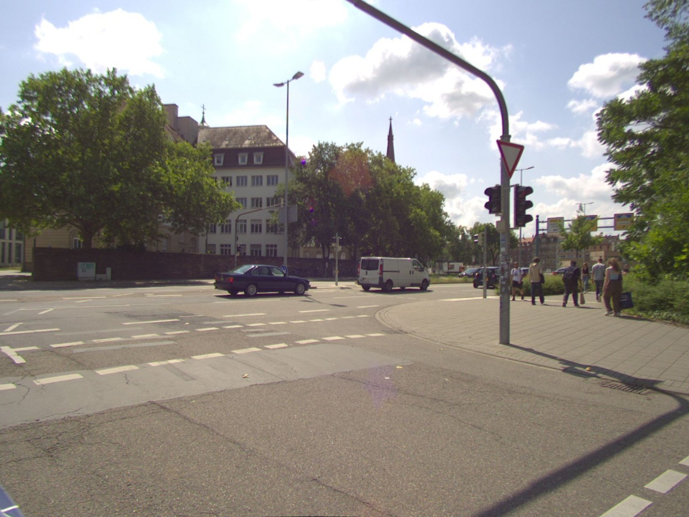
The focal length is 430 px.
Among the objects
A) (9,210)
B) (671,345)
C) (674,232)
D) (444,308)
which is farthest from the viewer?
(9,210)

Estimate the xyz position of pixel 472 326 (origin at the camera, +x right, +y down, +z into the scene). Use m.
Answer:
(3.66, 1.90, 12.63)

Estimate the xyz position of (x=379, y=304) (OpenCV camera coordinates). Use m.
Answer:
(1.66, 2.15, 20.73)

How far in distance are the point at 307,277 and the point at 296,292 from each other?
30.4 meters

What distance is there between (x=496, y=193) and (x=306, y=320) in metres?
7.02

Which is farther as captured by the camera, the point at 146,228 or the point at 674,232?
the point at 146,228

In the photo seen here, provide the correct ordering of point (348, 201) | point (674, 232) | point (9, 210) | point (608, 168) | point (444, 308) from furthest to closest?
point (348, 201)
point (9, 210)
point (608, 168)
point (444, 308)
point (674, 232)

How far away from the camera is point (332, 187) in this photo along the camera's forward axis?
59.2 m

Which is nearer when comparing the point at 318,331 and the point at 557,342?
the point at 557,342

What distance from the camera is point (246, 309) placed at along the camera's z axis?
16.1 meters

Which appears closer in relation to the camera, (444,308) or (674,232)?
(674,232)

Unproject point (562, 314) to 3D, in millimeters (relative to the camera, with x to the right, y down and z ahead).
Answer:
(7469, 1886, 15364)

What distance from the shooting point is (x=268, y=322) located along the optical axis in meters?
12.5

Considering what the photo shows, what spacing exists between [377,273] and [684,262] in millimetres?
13700

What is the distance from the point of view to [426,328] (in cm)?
1221

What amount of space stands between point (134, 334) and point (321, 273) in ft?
146

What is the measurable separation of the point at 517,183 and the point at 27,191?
98.2ft

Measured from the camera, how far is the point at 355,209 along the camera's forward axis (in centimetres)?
5375

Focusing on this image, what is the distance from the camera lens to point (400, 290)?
83.3 feet

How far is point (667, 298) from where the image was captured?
39.9 feet

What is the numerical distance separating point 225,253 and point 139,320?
168 ft

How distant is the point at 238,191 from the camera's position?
61.6 meters

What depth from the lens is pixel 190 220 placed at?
33931mm
